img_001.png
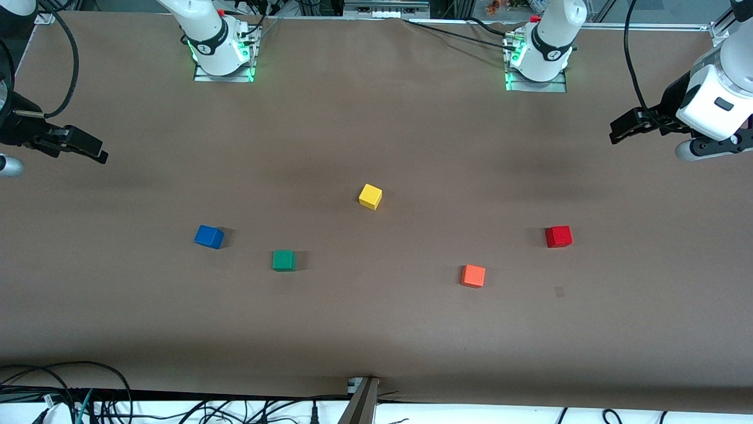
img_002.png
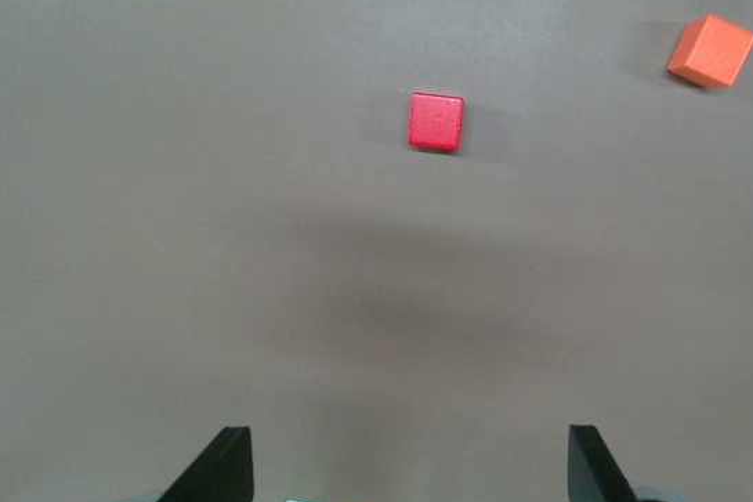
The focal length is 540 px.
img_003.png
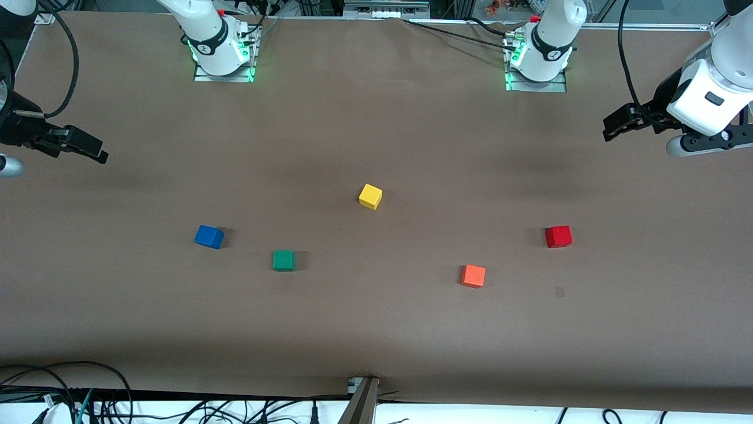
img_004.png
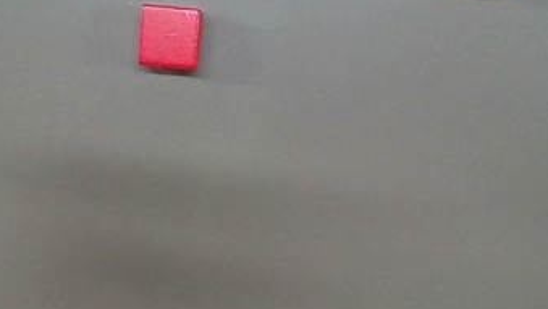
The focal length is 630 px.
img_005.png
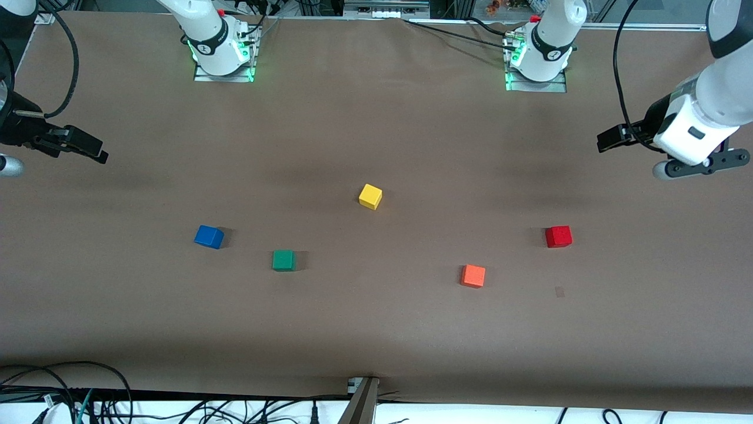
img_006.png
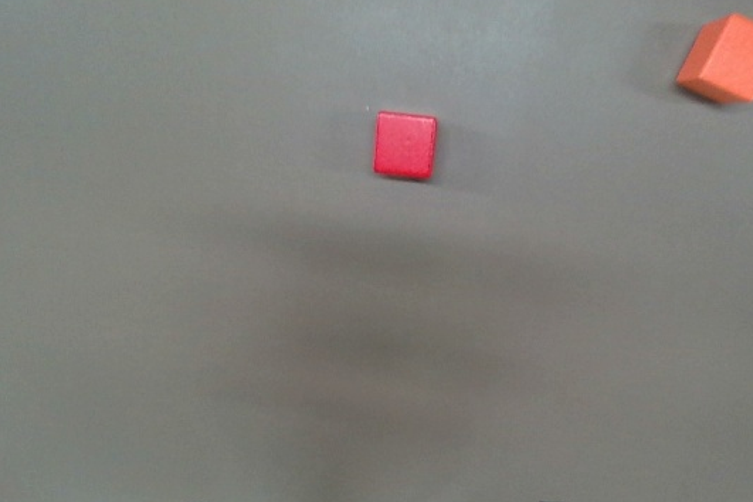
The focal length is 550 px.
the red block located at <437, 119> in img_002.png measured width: 5.0 cm
